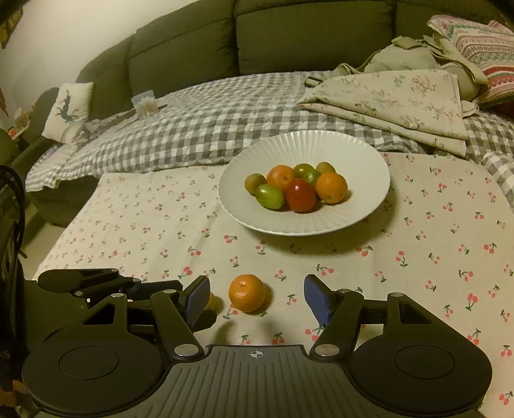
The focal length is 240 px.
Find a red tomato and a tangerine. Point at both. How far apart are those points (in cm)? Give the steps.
Red tomato: pixel (300, 195), depth ~ 26.1 cm
Tangerine: pixel (247, 291), depth ~ 20.3 cm
Offset across the image ~ 10.6 cm
Depth offset = 26.1 - 20.3 = 5.8 cm
Total distance = sqrt(offset across the image**2 + depth offset**2) = sqrt(10.6**2 + 5.8**2) = 12.1 cm
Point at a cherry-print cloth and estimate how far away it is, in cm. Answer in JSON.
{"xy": [436, 243], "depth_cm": 20.5}
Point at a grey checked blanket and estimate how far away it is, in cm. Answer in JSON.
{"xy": [208, 122], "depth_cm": 42.5}
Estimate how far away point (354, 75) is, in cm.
43.9
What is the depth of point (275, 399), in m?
0.041
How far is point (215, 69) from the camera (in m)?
0.777
